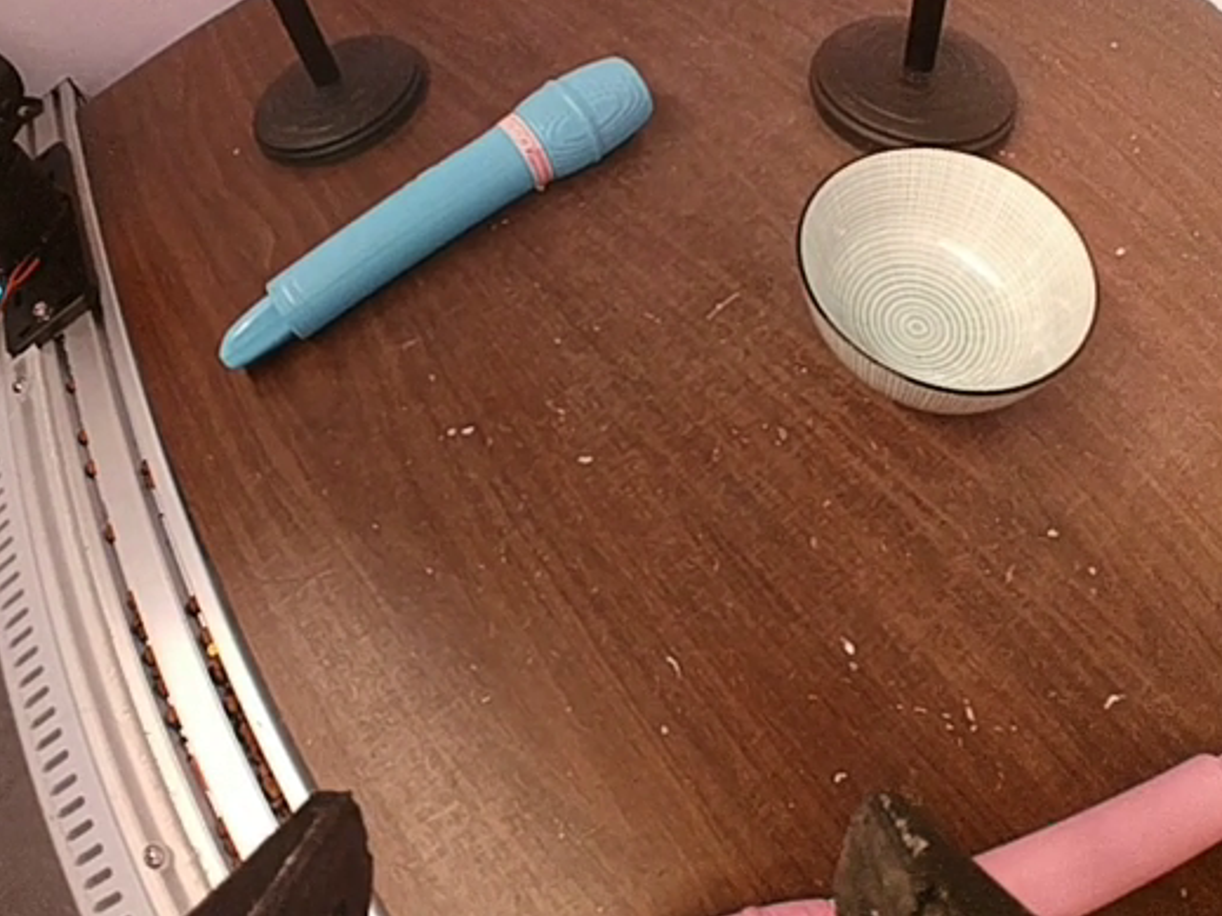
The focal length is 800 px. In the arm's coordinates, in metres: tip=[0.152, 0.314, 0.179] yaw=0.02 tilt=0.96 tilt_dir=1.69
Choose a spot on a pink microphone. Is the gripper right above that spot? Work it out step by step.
Pink microphone: at (1072, 870)
Going straight down, the gripper lands at: (677, 836)
Offset right in the picture: about 0.121 m
Offset up in the picture: about -0.027 m
Picture right, in the arm's axes = (cos(yaw), sin(yaw)) = (cos(0.02), sin(0.02)) = (1.000, 0.020)
Picture up, in the arm's axes = (-sin(yaw), cos(yaw)) = (-0.020, 1.000)
Move = offset right * picture right + offset up * picture up = 0.121 * (1.000, 0.020) + (-0.027) * (-0.020, 1.000) = (0.122, -0.025) m
Goal = tip + move = (0.152, 0.314) + (0.122, -0.025) = (0.274, 0.289) m
Distance to move = sqrt(0.122^2 + (-0.025)^2) = 0.125 m
Lined up (within 0.02 m)? 0.125 >= 0.02, so no
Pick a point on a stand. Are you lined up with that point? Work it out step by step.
Stand: at (893, 83)
Going straight down, the gripper lands at: (677, 836)
Offset right in the picture: about 0.131 m
Offset up in the picture: about 0.319 m
Picture right, in the arm's axes = (cos(yaw), sin(yaw)) = (cos(0.02), sin(0.02)) = (1.000, 0.020)
Picture up, in the arm's axes = (-sin(yaw), cos(yaw)) = (-0.020, 1.000)
Move = offset right * picture right + offset up * picture up = 0.131 * (1.000, 0.020) + 0.319 * (-0.020, 1.000) = (0.125, 0.322) m
Goal = tip + move = (0.152, 0.314) + (0.125, 0.322) = (0.277, 0.636) m
Distance to move = sqrt(0.125^2 + 0.322^2) = 0.345 m
Lined up (within 0.02 m)? 0.345 >= 0.02, so no
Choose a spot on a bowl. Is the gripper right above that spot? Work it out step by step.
Bowl: at (945, 269)
Going straight down, the gripper lands at: (677, 836)
Offset right in the picture: about 0.124 m
Offset up in the picture: about 0.203 m
Picture right, in the arm's axes = (cos(yaw), sin(yaw)) = (cos(0.02), sin(0.02)) = (1.000, 0.020)
Picture up, in the arm's axes = (-sin(yaw), cos(yaw)) = (-0.020, 1.000)
Move = offset right * picture right + offset up * picture up = 0.124 * (1.000, 0.020) + 0.203 * (-0.020, 1.000) = (0.120, 0.205) m
Goal = tip + move = (0.152, 0.314) + (0.120, 0.205) = (0.272, 0.519) m
Distance to move = sqrt(0.120^2 + 0.205^2) = 0.238 m
Lined up (within 0.02 m)? 0.238 >= 0.02, so no
